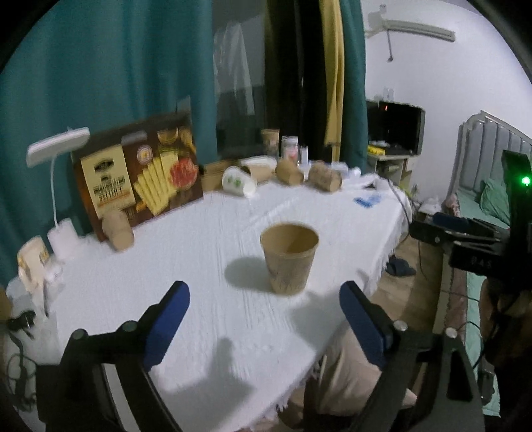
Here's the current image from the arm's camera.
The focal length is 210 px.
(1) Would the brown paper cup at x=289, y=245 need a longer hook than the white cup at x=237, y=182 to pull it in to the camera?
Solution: No.
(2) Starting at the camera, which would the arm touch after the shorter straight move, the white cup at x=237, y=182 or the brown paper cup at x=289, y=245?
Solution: The brown paper cup.
